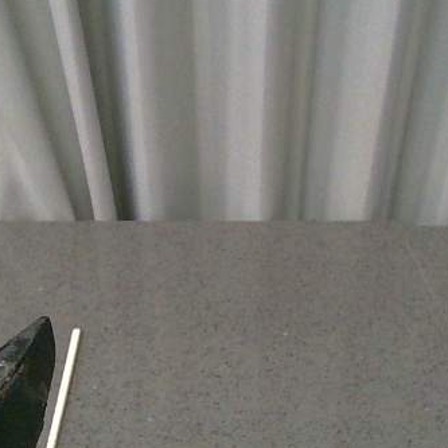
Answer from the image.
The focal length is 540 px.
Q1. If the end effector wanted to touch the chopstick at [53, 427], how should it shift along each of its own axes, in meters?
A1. 0.137 left; 0.281 down; 0.197 forward

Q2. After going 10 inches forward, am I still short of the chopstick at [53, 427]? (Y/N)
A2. N.

